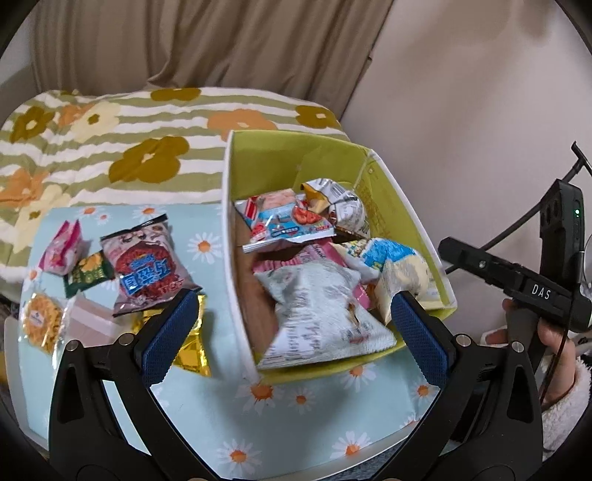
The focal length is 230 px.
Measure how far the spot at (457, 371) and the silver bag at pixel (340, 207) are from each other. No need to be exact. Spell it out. Two hundred eighty-six millimetres.
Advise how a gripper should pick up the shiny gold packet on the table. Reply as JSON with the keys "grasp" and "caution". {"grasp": "Pinch it lightly across its narrow side with the fingers on either side, clear of the neighbouring packets", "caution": "Use gentle force so the wrapper does not tear and the contents are not crushed"}
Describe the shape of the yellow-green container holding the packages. It is a rectangular, open-topped bin with rounded corners.
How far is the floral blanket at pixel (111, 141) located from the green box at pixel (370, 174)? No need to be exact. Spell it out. Nine hundred twenty-nine millimetres.
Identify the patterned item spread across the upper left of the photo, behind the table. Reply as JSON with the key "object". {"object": "floral bed cover with wavy stripes"}
